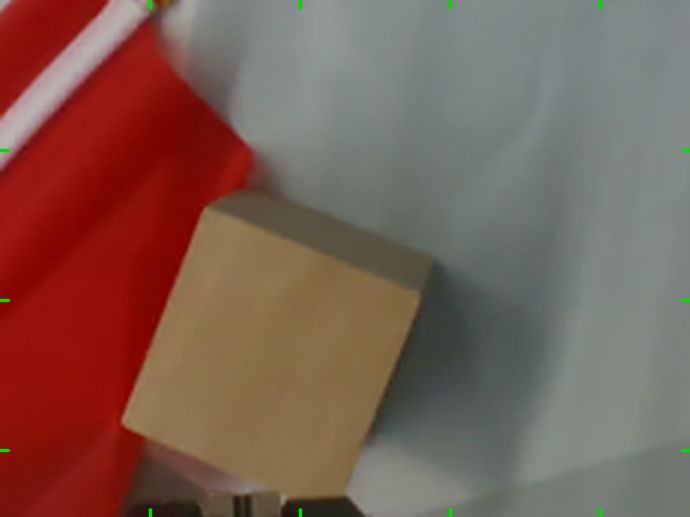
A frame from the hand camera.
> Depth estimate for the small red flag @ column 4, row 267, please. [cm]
38.8
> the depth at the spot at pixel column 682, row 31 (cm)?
36.8
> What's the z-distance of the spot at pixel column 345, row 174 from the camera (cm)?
38.1
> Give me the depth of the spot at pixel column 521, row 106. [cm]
37.4
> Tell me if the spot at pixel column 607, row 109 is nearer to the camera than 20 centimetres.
no
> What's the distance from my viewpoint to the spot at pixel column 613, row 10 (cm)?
36.8
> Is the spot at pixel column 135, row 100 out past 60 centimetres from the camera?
no
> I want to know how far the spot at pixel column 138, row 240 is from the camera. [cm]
38.5
